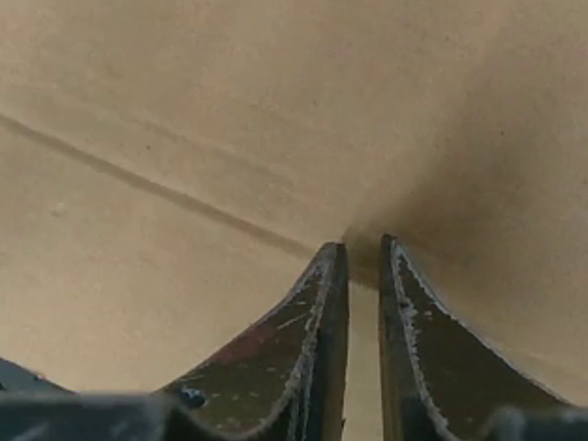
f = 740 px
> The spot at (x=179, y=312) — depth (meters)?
It's 0.167 m away.
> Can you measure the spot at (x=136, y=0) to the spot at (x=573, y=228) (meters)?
Approximately 0.102 m.
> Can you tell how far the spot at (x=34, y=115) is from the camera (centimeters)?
Around 16.9 cm.
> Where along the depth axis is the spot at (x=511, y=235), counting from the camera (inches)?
Close to 5.6 in.
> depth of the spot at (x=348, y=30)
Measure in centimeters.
Roughly 14.6 cm from the viewpoint.
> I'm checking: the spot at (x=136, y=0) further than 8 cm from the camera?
Yes.
